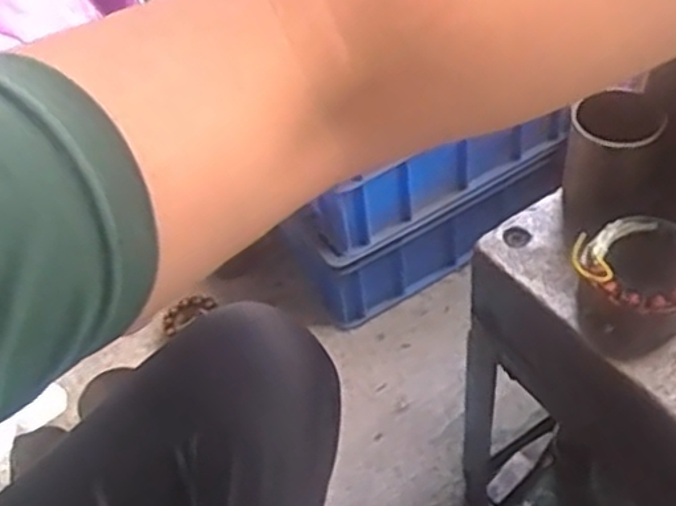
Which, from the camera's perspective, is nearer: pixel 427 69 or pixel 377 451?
pixel 427 69

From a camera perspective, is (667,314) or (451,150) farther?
(451,150)

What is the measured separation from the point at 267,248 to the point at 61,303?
3.184 ft

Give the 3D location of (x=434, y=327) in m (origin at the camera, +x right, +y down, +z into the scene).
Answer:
(0.137, 0.106, 1.189)

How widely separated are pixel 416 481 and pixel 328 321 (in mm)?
272

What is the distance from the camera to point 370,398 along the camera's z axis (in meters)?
1.10

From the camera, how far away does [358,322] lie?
119.3 centimetres

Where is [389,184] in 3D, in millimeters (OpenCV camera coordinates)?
(64, -85, 1056)

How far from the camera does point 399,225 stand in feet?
3.65

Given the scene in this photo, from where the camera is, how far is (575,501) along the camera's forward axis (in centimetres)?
100.1

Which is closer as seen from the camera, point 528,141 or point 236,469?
point 236,469

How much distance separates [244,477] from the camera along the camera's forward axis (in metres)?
0.56

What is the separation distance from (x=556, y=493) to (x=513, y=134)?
1.551 ft

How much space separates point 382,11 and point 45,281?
0.453 ft

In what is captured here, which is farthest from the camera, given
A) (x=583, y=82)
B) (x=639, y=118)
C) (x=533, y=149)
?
(x=533, y=149)

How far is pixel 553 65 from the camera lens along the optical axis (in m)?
0.32

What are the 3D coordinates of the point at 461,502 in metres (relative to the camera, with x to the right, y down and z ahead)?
(0.150, 0.303, 1.009)

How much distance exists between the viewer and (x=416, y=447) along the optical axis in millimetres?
1057

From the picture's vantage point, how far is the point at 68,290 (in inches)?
9.91

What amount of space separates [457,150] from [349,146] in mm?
800

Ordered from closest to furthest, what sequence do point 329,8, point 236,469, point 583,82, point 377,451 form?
point 329,8, point 583,82, point 236,469, point 377,451

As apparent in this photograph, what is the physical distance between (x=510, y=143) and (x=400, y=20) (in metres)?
0.88

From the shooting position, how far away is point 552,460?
3.374 ft
